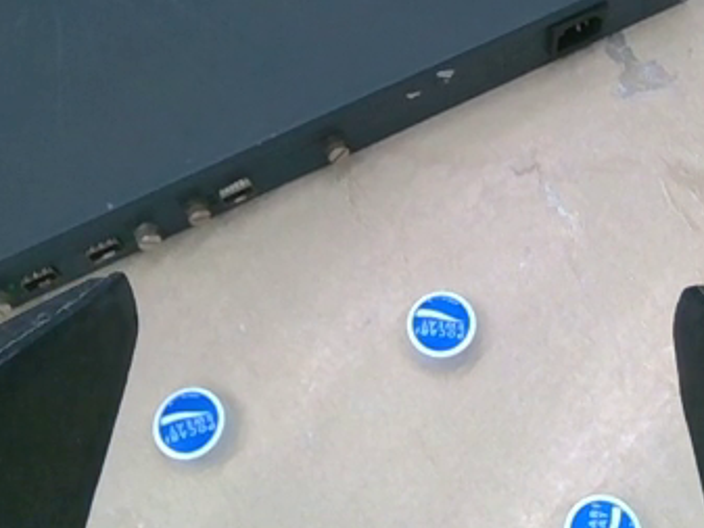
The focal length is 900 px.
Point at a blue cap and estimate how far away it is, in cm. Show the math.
Pixel: (191, 412)
Endpoints: (153, 424), (224, 424)
Size in the image = 224 − 153 = 71 px
Real size ≈ 2.9 cm
Depth = focal length × real size ÷ size in the image = 900 × 2.9 ÷ 71 = 36.8 cm
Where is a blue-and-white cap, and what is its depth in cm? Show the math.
Pixel: (443, 318)
Endpoints: (408, 325), (477, 325)
Size in the image = 477 − 408 = 69 px
Real size ≈ 2.9 cm
Depth = focal length × real size ÷ size in the image = 900 × 2.9 ÷ 69 = 37.8 cm
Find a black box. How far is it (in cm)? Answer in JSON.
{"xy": [111, 1], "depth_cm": 43.9}
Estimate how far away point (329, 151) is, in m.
0.415
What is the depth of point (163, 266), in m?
0.413
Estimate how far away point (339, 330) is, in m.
0.394
